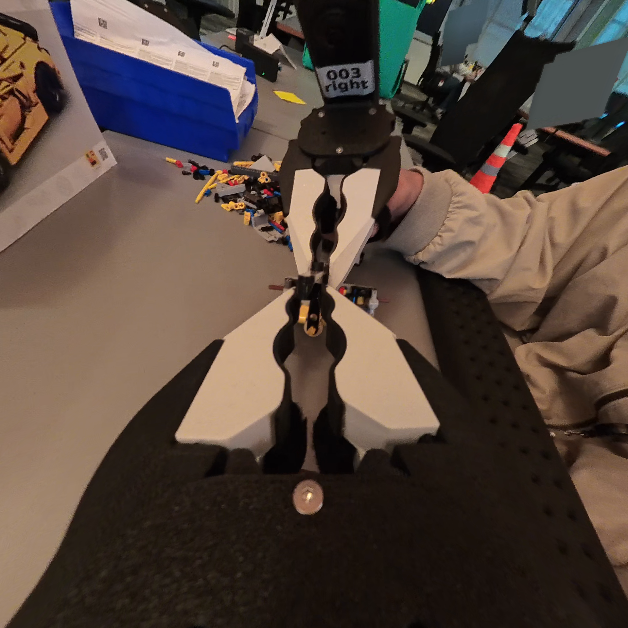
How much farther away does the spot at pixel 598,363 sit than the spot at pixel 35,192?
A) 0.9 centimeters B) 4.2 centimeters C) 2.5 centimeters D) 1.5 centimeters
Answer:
B) 4.2 centimeters
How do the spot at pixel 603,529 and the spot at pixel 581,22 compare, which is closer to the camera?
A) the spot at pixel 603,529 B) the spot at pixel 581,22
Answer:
A) the spot at pixel 603,529
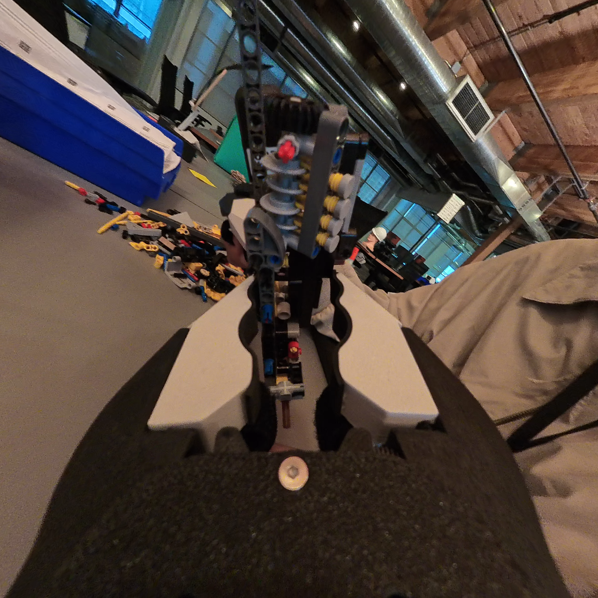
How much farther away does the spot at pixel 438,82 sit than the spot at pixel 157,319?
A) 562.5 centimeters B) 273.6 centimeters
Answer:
B) 273.6 centimeters
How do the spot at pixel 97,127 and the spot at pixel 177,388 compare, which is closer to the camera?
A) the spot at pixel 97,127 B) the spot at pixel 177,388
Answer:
B) the spot at pixel 177,388
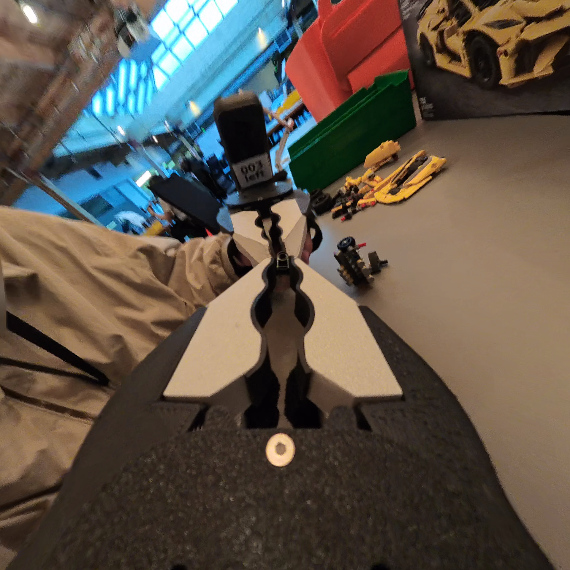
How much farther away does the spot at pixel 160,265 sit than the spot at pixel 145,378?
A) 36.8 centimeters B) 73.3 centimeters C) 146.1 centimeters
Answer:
A) 36.8 centimeters
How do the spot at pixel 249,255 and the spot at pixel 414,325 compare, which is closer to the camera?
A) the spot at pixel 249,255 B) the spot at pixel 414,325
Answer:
A) the spot at pixel 249,255
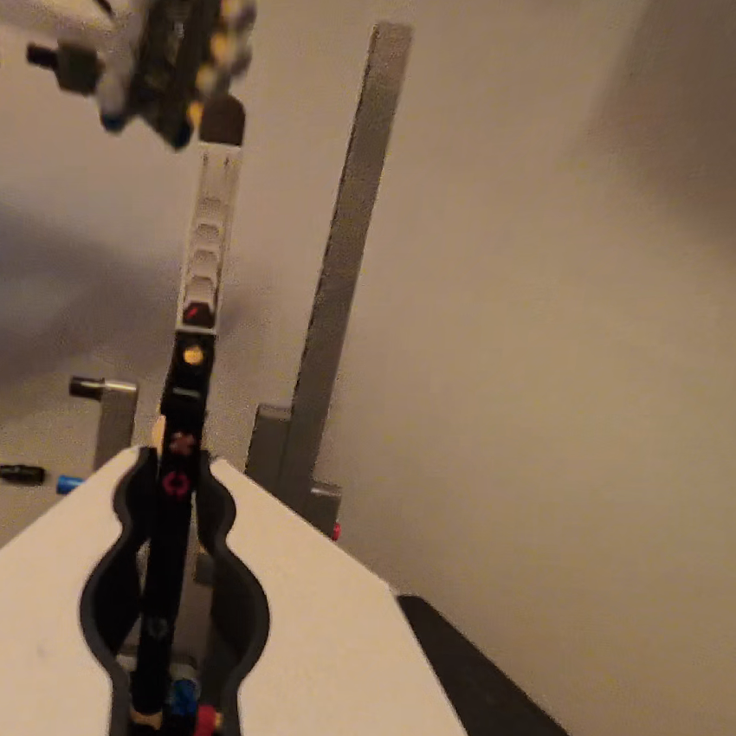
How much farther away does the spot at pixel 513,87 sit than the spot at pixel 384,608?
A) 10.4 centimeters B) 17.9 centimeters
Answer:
B) 17.9 centimeters
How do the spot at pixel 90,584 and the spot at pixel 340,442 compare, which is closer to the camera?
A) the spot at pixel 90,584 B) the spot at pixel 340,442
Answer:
A) the spot at pixel 90,584
